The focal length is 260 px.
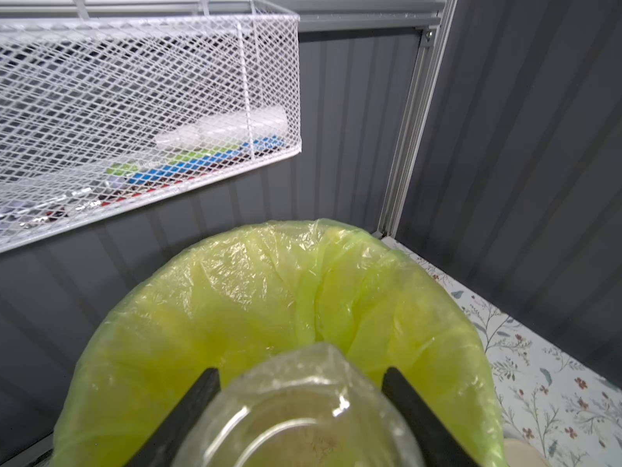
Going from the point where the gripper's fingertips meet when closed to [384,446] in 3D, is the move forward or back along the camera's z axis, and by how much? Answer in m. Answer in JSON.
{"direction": "back", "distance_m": 0.024}

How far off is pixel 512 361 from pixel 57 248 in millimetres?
699

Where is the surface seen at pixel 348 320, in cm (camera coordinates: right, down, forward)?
(3.8, 8.4, 27.4)

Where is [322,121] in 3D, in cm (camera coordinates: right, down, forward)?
(1.8, -17.5, 44.0)

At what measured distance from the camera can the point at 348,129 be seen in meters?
0.487

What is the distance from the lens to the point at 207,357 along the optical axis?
249 millimetres

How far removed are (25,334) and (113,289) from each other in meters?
0.097

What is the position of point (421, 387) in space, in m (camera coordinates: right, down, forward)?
(0.078, 0.102, 0.189)

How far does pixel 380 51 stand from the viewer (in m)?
0.448

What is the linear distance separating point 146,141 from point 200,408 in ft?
0.801

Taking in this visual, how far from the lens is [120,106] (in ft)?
0.754

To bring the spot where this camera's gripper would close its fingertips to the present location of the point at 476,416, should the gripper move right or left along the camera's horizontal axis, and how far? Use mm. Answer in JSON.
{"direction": "right", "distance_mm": 100}

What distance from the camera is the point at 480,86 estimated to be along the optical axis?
47.7 cm

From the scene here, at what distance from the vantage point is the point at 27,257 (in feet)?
0.877

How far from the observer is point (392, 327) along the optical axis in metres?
0.227

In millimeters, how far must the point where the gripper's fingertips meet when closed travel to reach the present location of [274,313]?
197

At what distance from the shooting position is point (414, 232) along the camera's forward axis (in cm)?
70.7

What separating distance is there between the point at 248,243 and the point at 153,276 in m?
0.088

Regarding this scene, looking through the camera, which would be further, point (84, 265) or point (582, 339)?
point (582, 339)

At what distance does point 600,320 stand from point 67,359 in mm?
846

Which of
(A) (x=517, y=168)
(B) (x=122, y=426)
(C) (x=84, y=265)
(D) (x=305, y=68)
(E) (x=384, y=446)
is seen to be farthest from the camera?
(A) (x=517, y=168)

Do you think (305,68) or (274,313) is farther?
(305,68)

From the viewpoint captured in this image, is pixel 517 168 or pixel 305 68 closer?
pixel 305 68

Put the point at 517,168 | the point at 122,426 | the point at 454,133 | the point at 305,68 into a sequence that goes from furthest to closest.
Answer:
the point at 454,133
the point at 517,168
the point at 305,68
the point at 122,426

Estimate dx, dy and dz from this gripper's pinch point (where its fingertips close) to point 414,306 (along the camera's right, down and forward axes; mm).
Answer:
(87, 5, 119)

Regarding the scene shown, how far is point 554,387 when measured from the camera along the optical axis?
0.449 meters

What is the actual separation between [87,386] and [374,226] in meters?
0.666
